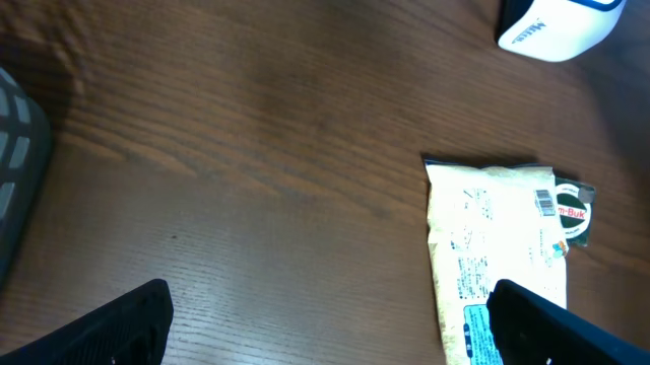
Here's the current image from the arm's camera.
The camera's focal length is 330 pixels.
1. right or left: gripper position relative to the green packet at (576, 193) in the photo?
left
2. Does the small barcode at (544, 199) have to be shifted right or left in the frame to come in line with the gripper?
left
